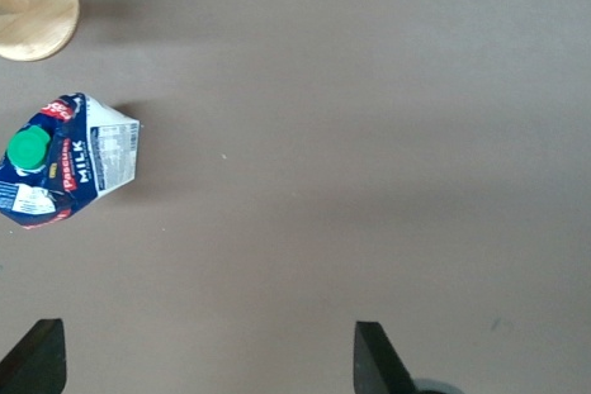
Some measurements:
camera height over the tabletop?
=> 57.5 centimetres
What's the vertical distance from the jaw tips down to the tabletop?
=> 42.4 centimetres
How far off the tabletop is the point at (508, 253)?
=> 0.0 centimetres
